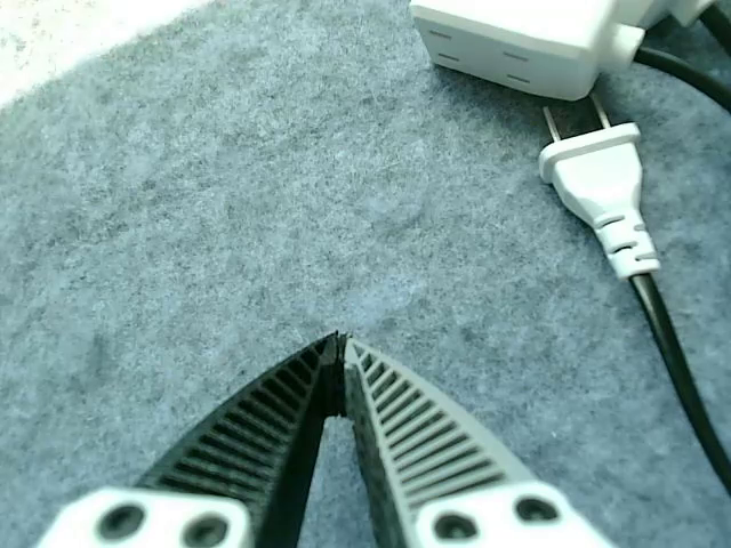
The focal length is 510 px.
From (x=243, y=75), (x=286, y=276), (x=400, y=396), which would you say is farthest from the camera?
(x=243, y=75)

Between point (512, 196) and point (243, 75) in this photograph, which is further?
point (243, 75)

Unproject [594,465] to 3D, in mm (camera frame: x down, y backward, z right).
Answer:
(45, -123, 54)

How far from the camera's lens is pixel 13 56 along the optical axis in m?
0.201

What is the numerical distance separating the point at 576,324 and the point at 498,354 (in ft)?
0.069

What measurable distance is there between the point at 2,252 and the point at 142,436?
85 millimetres

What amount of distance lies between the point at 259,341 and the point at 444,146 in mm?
79

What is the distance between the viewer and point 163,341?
155 mm

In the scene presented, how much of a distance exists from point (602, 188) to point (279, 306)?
0.092 metres

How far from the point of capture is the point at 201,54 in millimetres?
180

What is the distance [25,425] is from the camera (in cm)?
15.8

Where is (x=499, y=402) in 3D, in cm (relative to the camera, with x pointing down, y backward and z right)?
(3.2, -13.2, 3.4)

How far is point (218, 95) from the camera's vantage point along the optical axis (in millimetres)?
174

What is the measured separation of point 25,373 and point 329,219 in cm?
10.8

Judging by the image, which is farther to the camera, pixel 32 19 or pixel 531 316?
pixel 32 19

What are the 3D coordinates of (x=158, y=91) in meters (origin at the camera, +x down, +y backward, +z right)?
(-0.064, -0.180, -0.072)

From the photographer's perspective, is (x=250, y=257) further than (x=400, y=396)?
Yes

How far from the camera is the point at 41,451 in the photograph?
154 mm

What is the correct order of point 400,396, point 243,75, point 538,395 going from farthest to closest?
point 243,75
point 538,395
point 400,396

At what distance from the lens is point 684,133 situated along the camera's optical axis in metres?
0.138

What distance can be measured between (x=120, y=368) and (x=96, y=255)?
3.9cm

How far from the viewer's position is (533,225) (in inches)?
5.55

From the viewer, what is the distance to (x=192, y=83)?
0.583ft
